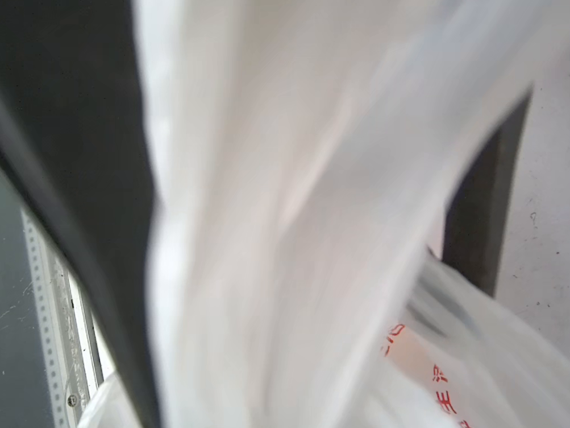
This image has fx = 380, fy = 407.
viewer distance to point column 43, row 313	37 cm
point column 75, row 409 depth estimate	34 cm
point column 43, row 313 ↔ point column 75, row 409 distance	10 cm
